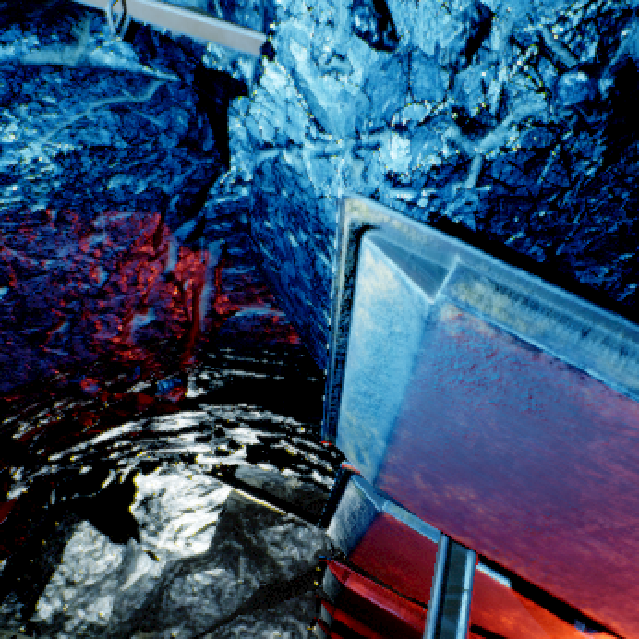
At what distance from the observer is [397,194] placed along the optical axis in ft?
6.15

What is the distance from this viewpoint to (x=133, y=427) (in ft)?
20.6

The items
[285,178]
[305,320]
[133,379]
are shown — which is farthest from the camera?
[133,379]

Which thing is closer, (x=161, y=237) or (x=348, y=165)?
(x=348, y=165)

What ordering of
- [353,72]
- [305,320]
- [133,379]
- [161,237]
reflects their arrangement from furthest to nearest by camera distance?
[133,379] → [161,237] → [305,320] → [353,72]

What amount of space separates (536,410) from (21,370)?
327 cm

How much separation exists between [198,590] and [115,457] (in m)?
11.5

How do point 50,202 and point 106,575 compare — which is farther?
point 106,575

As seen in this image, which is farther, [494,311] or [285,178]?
[285,178]

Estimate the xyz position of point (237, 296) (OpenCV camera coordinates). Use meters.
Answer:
(-0.52, -0.12, 4.10)

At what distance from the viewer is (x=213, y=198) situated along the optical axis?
370cm

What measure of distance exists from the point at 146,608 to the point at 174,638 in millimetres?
1315

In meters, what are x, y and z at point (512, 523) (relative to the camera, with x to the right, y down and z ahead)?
(0.83, 0.88, 2.36)

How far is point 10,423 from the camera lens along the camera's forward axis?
13.7 ft

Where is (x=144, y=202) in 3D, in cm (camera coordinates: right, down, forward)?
(-93, -60, 352)

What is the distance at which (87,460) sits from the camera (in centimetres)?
680

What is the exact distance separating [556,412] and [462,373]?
31cm

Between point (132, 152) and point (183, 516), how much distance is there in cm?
1044

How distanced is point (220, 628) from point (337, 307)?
17.5m

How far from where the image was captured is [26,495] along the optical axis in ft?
25.3

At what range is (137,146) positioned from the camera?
3.37 meters

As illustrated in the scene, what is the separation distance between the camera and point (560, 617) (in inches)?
134

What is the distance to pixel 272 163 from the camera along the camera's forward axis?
7.64ft
